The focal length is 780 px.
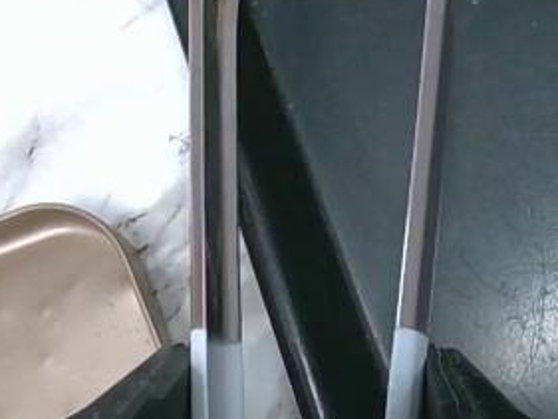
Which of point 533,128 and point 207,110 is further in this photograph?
point 533,128

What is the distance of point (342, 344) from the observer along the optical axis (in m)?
0.165

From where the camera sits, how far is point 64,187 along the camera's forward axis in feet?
0.665

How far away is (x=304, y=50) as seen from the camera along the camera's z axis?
0.195m

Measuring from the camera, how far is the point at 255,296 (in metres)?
0.183

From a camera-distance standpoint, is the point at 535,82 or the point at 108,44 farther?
the point at 108,44

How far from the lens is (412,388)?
128 mm

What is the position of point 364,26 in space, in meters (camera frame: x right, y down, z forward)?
(0.021, -0.044, 0.193)

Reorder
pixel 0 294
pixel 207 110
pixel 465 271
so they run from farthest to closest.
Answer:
1. pixel 0 294
2. pixel 465 271
3. pixel 207 110

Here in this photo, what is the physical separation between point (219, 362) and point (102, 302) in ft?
0.210

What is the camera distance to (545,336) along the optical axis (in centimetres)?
16.3

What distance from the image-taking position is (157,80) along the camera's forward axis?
0.205 meters

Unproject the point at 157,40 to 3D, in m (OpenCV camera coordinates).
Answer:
(-0.031, -0.043, 0.208)

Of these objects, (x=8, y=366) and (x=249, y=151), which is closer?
(x=249, y=151)

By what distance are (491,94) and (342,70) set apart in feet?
0.119

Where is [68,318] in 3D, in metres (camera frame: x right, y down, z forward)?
(-0.050, 0.026, 0.189)

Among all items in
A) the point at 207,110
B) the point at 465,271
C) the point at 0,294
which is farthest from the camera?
the point at 0,294

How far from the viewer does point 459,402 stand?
0.107 meters

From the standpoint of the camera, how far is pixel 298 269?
6.42 inches

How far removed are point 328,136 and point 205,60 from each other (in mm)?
44

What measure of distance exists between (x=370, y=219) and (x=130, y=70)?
0.248ft

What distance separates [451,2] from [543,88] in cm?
3.1

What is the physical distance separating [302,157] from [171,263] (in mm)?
40
